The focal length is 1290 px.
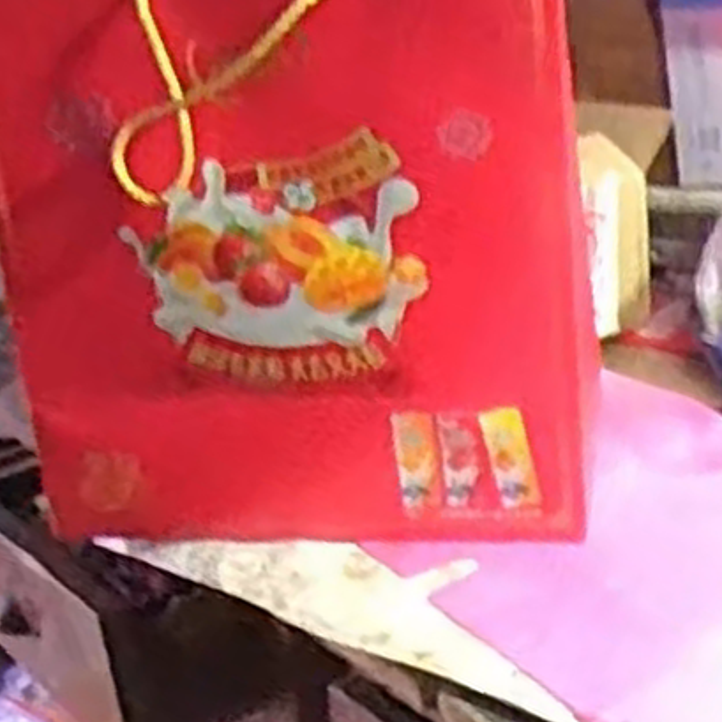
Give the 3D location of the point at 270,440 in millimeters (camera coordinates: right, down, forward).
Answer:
(-51, 45, 742)

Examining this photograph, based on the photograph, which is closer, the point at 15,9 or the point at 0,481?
the point at 15,9

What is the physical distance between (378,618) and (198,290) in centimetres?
19.3

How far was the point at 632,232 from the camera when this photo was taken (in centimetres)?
90.8

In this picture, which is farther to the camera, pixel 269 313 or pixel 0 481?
pixel 0 481

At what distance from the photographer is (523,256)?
62.5cm

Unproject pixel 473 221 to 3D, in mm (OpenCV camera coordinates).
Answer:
(55, -67, 621)

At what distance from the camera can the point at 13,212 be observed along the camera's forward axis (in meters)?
0.692

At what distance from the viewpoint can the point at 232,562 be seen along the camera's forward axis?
703 mm

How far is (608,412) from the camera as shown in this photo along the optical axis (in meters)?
0.813

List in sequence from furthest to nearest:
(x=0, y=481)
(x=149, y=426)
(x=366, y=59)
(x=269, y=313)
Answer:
1. (x=0, y=481)
2. (x=149, y=426)
3. (x=269, y=313)
4. (x=366, y=59)

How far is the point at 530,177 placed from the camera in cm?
61.2

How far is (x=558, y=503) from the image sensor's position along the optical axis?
2.227 ft

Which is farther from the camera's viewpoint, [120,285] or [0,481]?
[0,481]

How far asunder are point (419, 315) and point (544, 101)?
0.400 feet

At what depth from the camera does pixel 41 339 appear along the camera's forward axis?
2.311ft

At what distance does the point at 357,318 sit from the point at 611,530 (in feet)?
0.582

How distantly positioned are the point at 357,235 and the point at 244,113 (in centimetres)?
8.1

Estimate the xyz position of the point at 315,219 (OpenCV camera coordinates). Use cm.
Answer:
(-2.3, -7.1, 64.5)

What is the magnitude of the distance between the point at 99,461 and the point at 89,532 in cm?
4.9

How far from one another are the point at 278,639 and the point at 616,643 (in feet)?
0.888

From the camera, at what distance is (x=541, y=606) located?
0.632 m

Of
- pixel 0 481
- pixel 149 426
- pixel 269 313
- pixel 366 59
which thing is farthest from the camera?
pixel 0 481
